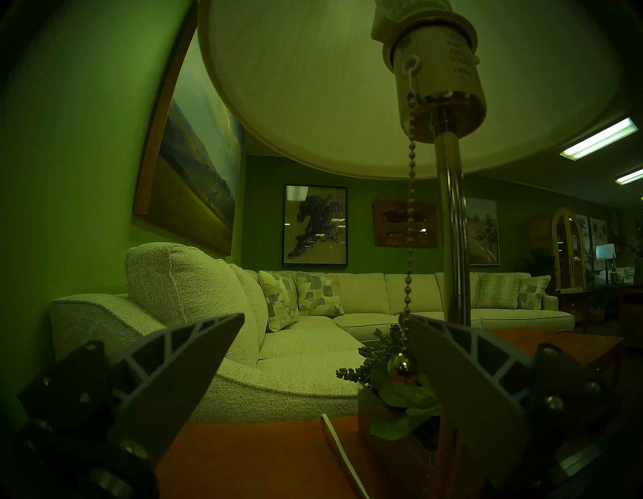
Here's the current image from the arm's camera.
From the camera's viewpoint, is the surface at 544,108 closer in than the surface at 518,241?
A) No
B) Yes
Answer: B) Yes
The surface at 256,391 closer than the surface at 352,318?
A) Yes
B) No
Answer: A) Yes
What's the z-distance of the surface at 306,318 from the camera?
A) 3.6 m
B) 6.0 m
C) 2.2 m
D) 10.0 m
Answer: C) 2.2 m
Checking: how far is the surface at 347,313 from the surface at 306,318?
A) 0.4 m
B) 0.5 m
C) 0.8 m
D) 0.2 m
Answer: B) 0.5 m
